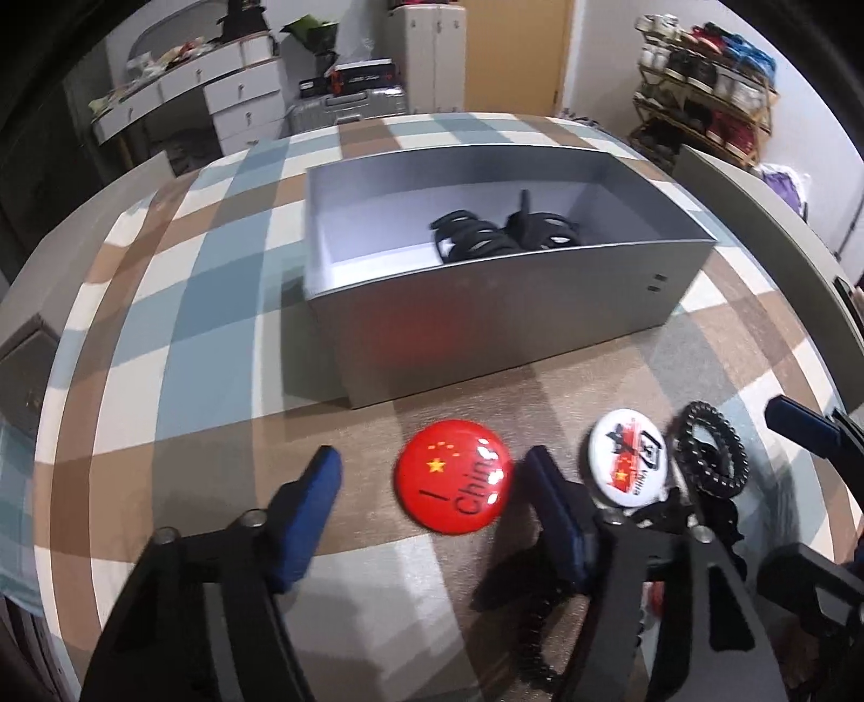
Is the horizontal gap from the white badge at (628,461) to the left edge bigger than half the image width?
yes
If the box drawn around the white badge at (628,461) is expanded until it covers the red badge at (454,468) too, which vertical edge of the box stays where it was, the left or right one?
right
